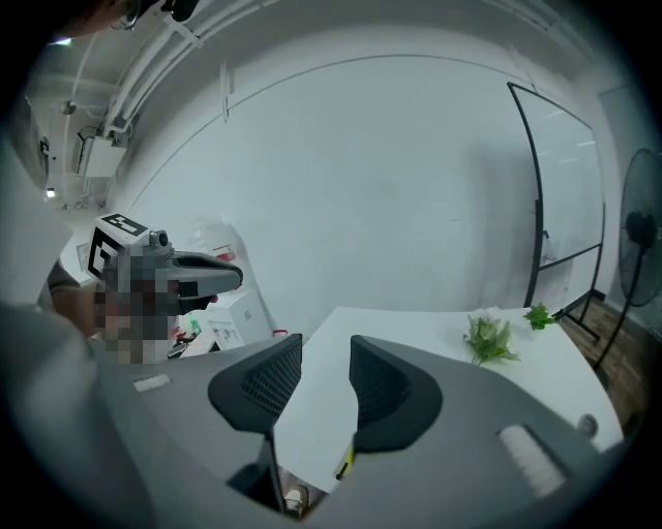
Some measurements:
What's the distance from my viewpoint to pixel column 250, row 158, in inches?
31.1 in
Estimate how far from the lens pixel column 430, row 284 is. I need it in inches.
31.4 in
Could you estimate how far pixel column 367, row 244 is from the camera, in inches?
31.9 in
